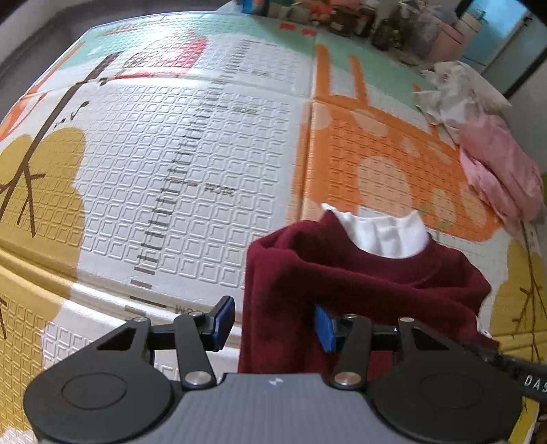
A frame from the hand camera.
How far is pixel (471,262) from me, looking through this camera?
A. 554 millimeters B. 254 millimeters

B. 254 millimeters

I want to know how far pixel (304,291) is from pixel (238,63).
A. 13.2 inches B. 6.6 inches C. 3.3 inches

A. 13.2 inches

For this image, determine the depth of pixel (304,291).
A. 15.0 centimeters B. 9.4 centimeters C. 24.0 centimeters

A. 15.0 centimeters

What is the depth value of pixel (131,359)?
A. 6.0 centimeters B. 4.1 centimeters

A. 6.0 centimeters

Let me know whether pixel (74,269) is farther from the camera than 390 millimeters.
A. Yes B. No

B. No

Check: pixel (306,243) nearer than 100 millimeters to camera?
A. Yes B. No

B. No

